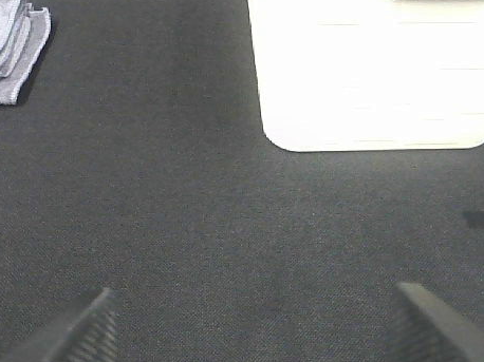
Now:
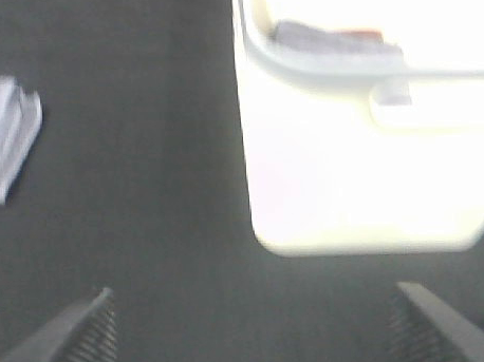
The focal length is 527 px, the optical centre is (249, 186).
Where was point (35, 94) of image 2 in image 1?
[44, 8]
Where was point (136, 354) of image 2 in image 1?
[149, 238]
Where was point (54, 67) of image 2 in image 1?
out of view
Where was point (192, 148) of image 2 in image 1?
[201, 57]
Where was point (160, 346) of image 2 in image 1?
[171, 232]
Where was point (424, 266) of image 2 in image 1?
[433, 164]
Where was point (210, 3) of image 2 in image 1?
out of view
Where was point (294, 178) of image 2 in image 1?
[304, 62]
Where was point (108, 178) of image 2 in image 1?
[117, 84]
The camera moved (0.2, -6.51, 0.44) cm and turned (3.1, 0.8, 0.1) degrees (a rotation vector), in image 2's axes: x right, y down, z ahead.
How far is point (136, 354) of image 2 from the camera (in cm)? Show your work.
Match in image 1: (149, 238)
Lens distortion: small
Corrected for the turn = (149, 238) rotated by (-3.1, -0.8, -0.1) degrees = (141, 267)
Parallax in y = 267 - 354 = -87 px
Pixels from centre = 267 - 186 = 81 px
Depth = (focal length * move down - pixels from centre * move ahead) / parallax = (527 * (-6.51) - 81 * 0.44) / (-87) = (-3430.77 - 35.64) / (-87) = -3466.41 / (-87) = 39.8 cm
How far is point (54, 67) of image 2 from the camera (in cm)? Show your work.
Match in image 1: out of view, so can't triangulate
Estimated depth ≈ 64.8 cm
